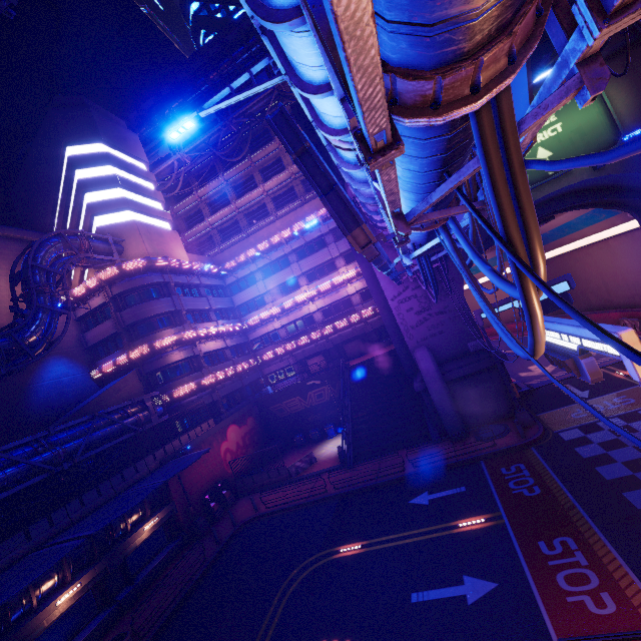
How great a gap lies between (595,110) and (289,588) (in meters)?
29.4

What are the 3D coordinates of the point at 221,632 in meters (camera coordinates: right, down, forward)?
(-4.10, 12.98, 13.34)

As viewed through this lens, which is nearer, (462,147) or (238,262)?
(462,147)

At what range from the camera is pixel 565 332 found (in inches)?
327

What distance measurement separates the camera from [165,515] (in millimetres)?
21562

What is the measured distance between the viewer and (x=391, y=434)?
23.9 meters

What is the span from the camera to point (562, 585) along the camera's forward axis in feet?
31.3

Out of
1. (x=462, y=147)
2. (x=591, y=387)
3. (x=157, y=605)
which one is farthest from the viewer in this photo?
(x=591, y=387)

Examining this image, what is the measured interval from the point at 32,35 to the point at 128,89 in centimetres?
1924

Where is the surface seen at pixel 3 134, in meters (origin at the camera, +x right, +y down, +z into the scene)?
(-43.89, -25.72, 44.38)

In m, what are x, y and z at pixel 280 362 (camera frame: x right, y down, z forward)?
(-4.89, 5.13, 39.59)

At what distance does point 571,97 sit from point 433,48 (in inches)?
70.4

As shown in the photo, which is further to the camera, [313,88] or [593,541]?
[593,541]

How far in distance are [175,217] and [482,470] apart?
52.1 meters

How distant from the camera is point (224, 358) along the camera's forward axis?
117ft

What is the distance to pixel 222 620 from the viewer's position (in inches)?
550

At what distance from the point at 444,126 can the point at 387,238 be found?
3.48 meters

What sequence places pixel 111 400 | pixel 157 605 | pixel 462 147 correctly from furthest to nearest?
pixel 111 400 → pixel 157 605 → pixel 462 147

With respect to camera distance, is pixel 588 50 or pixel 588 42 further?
pixel 588 50

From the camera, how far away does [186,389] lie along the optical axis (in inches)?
1128

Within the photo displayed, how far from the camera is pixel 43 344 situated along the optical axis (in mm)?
21766

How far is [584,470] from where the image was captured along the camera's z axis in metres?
13.6

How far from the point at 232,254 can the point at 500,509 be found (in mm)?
37492
